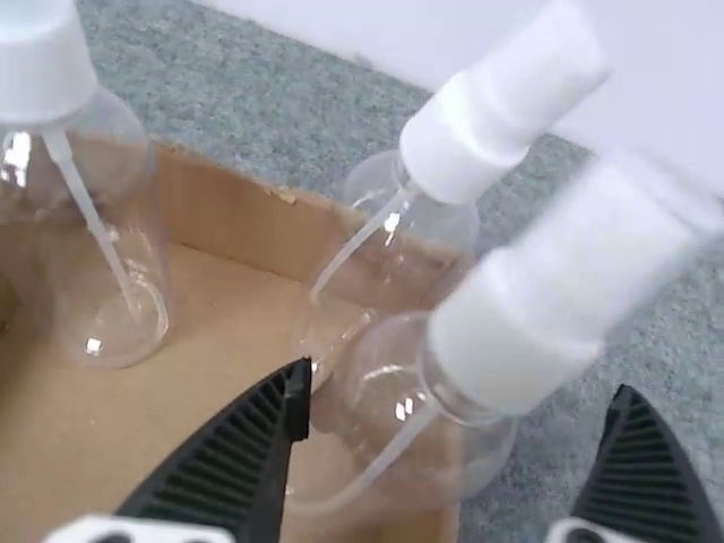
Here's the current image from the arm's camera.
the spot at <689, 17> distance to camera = 0.29 meters
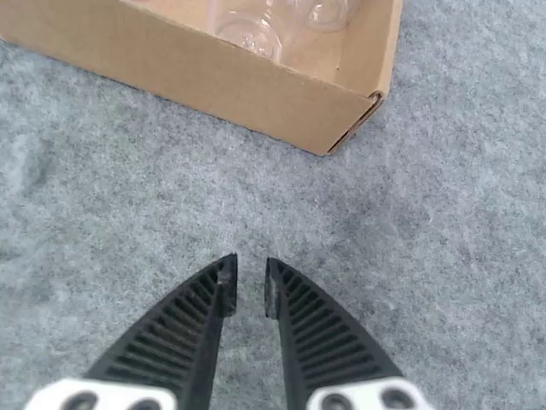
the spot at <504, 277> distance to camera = 0.20 meters
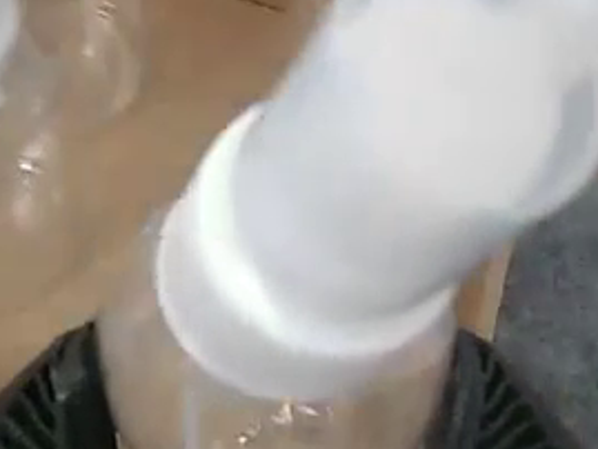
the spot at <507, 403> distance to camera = 0.12 meters
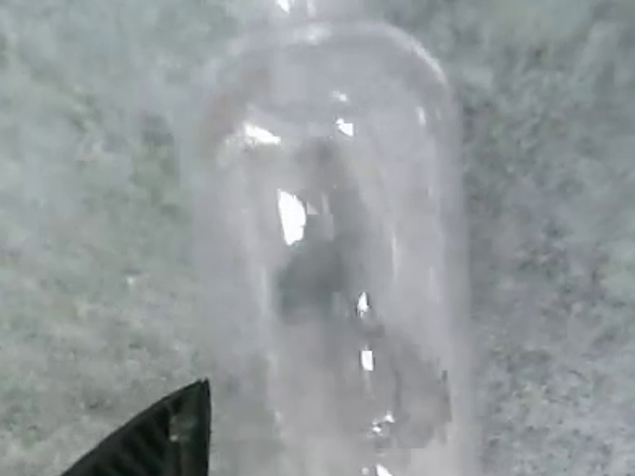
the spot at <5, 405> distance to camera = 0.14 meters
